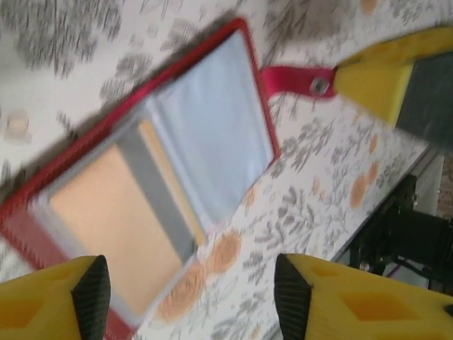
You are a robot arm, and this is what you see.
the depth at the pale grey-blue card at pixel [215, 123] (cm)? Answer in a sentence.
I'd estimate 19.7 cm.

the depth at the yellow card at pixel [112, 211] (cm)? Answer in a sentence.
I'd estimate 16.2 cm.

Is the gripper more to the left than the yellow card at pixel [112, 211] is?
No

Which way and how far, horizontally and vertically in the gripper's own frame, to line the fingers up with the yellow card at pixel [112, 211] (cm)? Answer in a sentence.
Go 3.5 cm to the left and 2.9 cm down.

